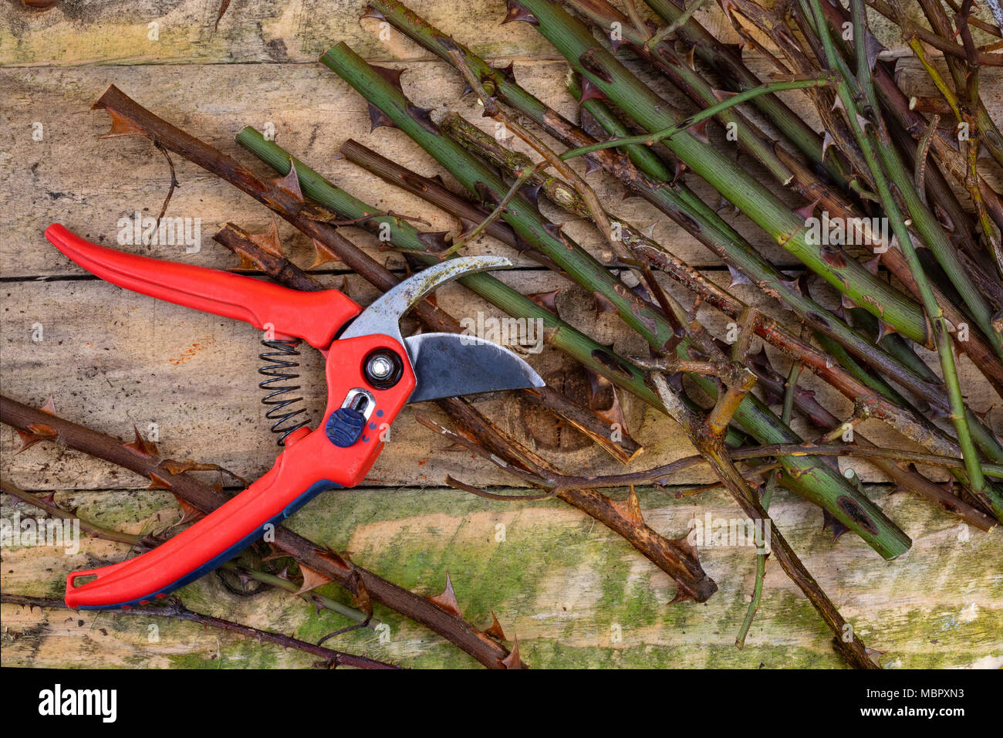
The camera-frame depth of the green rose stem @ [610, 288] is 394 millimeters.
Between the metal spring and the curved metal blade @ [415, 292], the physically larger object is the curved metal blade.
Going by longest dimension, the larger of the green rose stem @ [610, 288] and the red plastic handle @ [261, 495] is the green rose stem.
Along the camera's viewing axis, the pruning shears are 379 millimeters out.
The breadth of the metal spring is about 16 millimeters.
